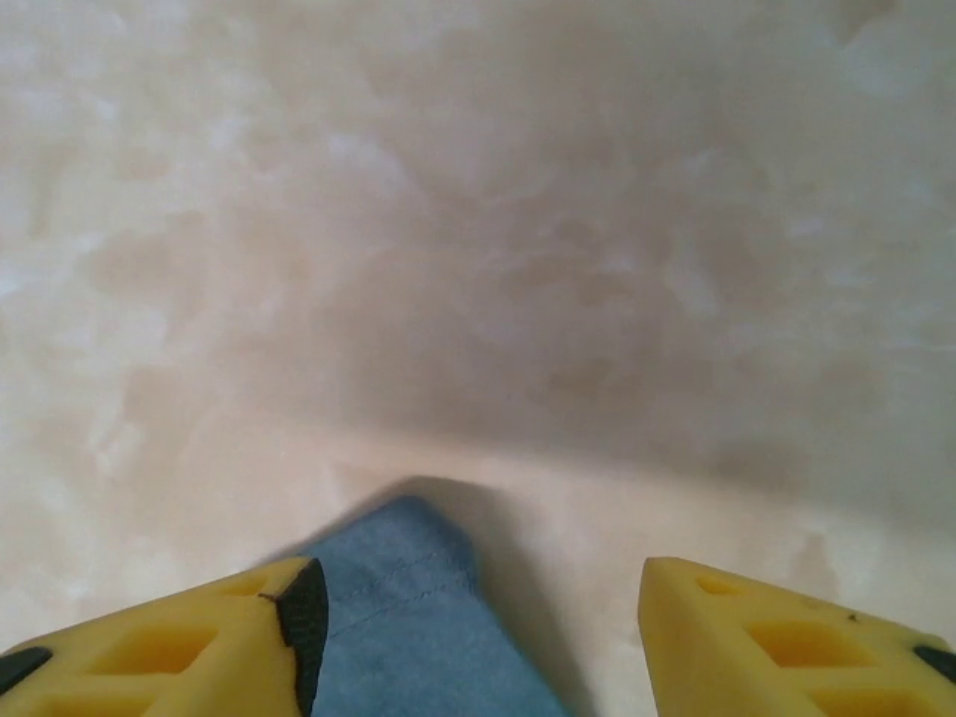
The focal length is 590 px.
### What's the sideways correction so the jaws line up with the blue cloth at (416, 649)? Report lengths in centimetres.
1.3 centimetres left

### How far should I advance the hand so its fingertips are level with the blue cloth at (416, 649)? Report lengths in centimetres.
1.5 centimetres

